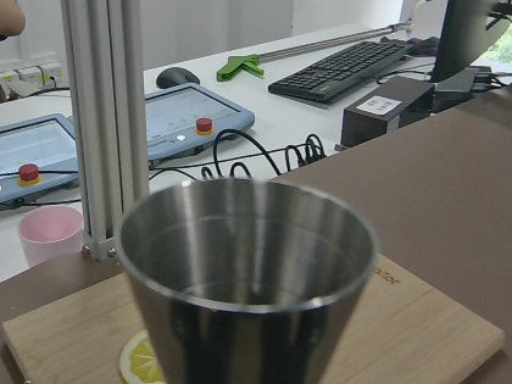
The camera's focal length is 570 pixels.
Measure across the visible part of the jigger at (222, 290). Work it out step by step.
Actual size ~ 5.9 cm
Endpoints: (132, 290), (361, 290)
Size in the image = 361 - 132 = 229 px
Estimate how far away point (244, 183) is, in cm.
18.8
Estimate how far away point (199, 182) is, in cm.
18.6
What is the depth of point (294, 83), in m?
1.228
